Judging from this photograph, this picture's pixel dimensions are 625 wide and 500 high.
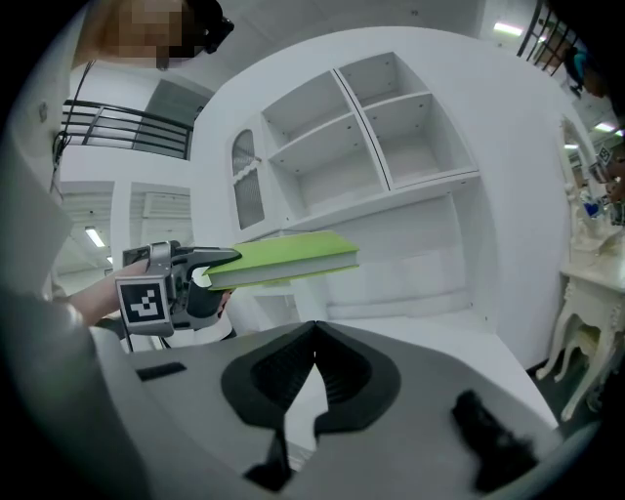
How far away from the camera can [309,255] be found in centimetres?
21.6

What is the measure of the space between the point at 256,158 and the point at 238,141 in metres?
0.278

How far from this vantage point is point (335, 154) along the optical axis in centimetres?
64.1

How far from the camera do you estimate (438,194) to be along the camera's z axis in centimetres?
46.6

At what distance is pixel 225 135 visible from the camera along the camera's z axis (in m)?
1.198

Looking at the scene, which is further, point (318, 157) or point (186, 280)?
point (318, 157)

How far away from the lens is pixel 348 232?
0.703 metres

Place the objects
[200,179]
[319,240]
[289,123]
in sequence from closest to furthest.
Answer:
[319,240]
[289,123]
[200,179]

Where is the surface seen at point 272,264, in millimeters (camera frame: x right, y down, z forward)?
(-58, 22, 202)

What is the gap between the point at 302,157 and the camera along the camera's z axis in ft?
2.033

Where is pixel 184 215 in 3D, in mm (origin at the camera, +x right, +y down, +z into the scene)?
(-2972, -755, 2685)

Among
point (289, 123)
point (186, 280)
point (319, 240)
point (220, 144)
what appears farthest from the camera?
point (220, 144)

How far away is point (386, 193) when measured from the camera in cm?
39.2

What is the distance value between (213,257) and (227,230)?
1202 mm

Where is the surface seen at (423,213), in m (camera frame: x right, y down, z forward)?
(0.470, -0.151, 0.543)

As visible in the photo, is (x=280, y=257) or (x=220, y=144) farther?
(x=220, y=144)

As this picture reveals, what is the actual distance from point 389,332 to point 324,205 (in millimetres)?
650

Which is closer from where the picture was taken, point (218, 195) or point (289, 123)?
point (289, 123)

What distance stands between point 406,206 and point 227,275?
2.266ft

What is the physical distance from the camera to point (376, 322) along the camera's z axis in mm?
608

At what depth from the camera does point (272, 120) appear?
65.5 centimetres

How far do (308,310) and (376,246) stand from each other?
420 millimetres

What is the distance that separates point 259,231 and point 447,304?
2.915 ft
